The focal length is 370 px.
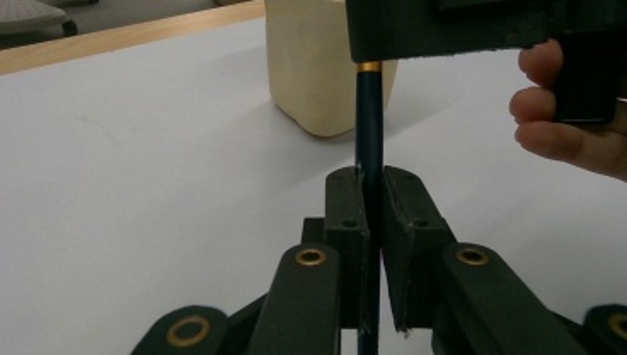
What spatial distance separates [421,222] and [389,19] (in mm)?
44

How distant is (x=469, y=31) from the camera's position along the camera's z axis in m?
0.08

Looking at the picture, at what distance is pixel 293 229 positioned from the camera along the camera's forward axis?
23.1cm

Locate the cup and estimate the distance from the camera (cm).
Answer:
[307, 60], 24.5 cm

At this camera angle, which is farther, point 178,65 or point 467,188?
point 178,65

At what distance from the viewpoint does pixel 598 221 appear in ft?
0.81

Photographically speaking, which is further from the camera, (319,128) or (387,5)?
(319,128)

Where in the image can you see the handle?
(367,122)

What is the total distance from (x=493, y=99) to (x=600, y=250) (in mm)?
169

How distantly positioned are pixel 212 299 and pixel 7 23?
5.883 ft

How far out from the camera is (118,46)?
407 millimetres

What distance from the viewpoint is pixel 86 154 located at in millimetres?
270

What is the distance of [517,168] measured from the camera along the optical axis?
28.0cm

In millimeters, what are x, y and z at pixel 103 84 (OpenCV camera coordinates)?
(-183, -81, 330)

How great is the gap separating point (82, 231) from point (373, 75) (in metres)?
0.21

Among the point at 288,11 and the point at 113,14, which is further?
the point at 113,14

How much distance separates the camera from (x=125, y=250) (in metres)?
0.22

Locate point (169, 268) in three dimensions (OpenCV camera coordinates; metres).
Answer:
(-0.080, 0.051, 0.209)

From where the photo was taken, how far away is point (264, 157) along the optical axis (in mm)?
275
